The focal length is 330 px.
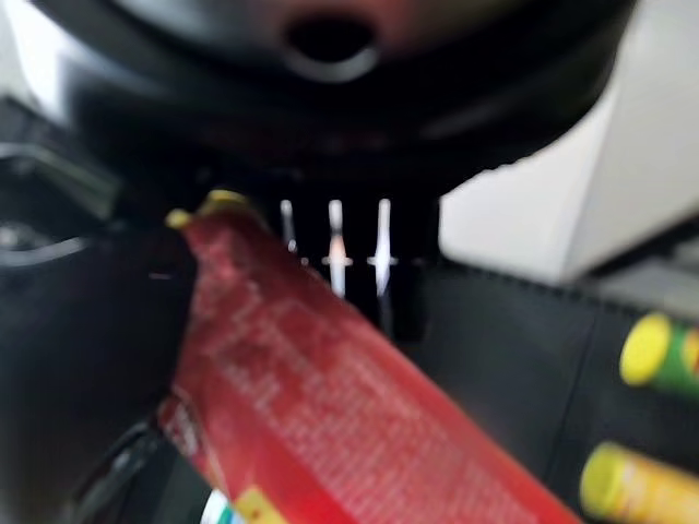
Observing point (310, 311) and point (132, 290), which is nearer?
point (132, 290)

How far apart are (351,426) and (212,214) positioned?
62mm

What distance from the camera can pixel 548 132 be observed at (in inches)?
2.45

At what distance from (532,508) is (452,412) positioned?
0.088ft

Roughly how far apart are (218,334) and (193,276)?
1.8 cm

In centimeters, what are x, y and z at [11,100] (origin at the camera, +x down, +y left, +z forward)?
(-3.4, 6.6, 6.4)

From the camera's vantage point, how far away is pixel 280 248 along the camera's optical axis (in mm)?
89

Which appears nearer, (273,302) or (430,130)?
(430,130)

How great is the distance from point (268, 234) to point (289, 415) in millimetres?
46

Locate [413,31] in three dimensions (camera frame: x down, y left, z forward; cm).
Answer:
(-3.3, -0.9, 4.5)

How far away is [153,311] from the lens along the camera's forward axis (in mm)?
63

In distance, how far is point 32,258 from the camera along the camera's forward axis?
4.8 centimetres

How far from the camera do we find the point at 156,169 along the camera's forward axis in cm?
6.0

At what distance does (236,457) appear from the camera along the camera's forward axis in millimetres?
74

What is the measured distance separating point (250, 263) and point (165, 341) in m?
0.027

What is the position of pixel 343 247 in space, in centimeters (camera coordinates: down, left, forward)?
(-0.9, 0.2, 11.6)

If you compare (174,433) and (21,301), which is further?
(174,433)

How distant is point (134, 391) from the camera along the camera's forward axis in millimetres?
64

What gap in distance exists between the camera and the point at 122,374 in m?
0.061

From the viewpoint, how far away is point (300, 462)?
0.074 metres
